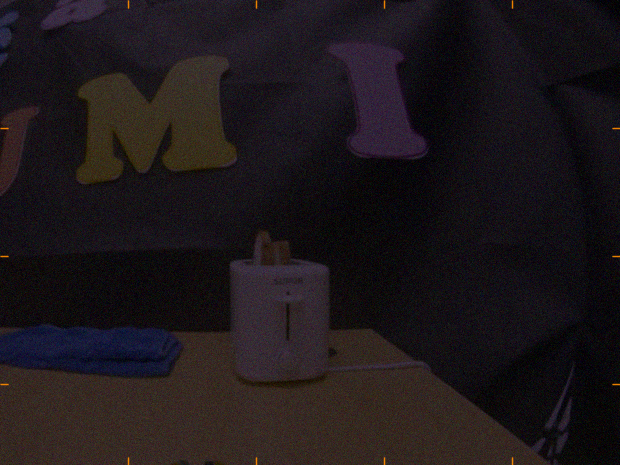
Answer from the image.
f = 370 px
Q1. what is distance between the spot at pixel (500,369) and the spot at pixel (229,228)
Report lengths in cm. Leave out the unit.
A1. 64.1

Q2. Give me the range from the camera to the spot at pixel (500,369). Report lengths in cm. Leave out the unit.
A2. 63.3

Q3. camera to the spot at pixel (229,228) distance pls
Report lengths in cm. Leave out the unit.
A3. 66.1

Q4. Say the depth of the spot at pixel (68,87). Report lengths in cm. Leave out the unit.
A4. 69.0

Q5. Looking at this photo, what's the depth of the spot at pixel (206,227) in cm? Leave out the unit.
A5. 66.0

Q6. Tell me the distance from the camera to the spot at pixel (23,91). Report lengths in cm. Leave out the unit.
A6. 68.7

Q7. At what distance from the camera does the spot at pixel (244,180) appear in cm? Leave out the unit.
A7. 67.1

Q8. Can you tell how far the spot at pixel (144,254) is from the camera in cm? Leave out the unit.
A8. 64.5

